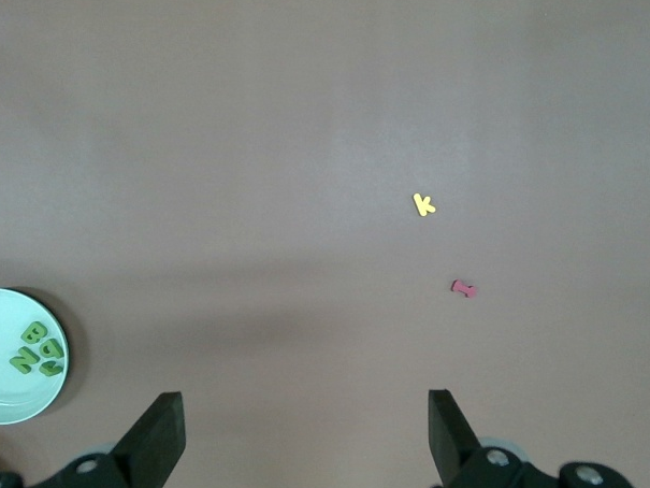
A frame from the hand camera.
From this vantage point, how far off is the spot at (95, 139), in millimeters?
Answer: about 598 millimeters
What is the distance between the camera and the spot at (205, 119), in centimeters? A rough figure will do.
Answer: about 59 centimeters
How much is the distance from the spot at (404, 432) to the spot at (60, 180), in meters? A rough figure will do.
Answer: about 0.63 meters
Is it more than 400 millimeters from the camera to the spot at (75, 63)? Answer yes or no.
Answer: yes
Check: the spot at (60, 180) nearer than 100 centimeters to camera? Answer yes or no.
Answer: yes
